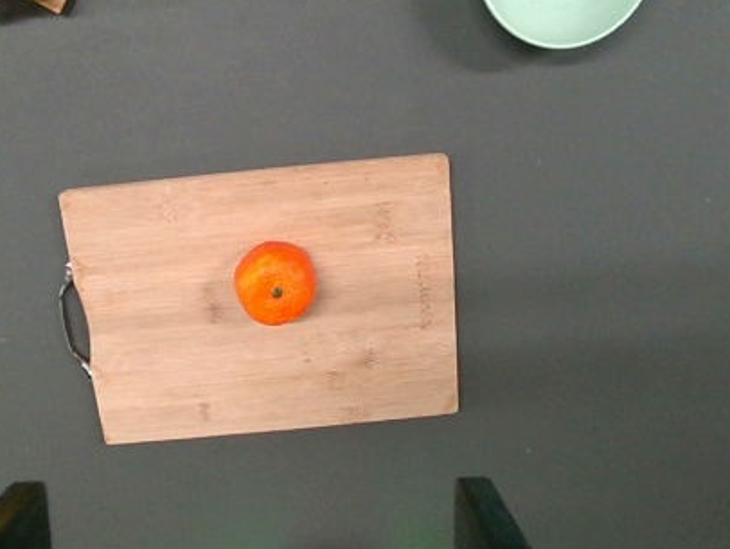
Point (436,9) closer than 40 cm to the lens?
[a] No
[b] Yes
[a] No
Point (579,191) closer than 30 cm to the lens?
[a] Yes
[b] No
[b] No
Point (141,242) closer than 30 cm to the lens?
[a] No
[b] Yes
[a] No
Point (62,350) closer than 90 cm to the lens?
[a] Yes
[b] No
[a] Yes
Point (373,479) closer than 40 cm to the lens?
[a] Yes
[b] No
[b] No
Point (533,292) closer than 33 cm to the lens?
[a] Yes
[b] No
[b] No
